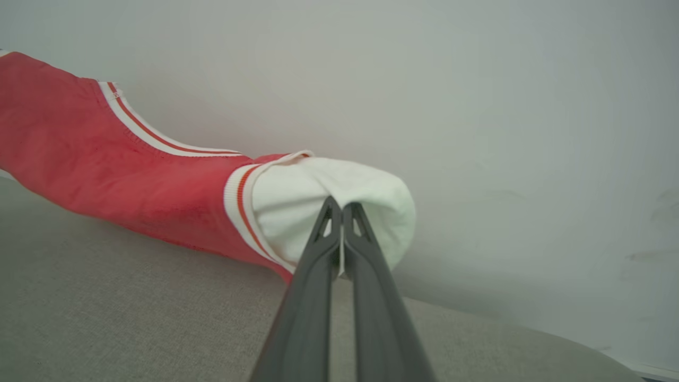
How far is the plain pale wall at x=504, y=106 beyond the garment at x=106, y=159 as seen from the camera?
59 mm
How far is the surface at x=320, y=65 beyond the surface at x=466, y=29 as seen from the camera?
38 mm
How far is the surface at x=549, y=299 beyond the surface at x=379, y=153 as seen from the camera?
90 mm
How far is the surface at x=484, y=122 beyond the surface at x=417, y=23 as seen from the camera?
44 mm
Measure the straight-line distance from the garment at x=106, y=159 to the surface at x=379, y=153.
269 mm
Straight-line distance, the surface at x=466, y=29 to the plain pale wall at x=504, y=106?
90 mm
Estimate the camera's range to the surface at x=232, y=352.
215 mm
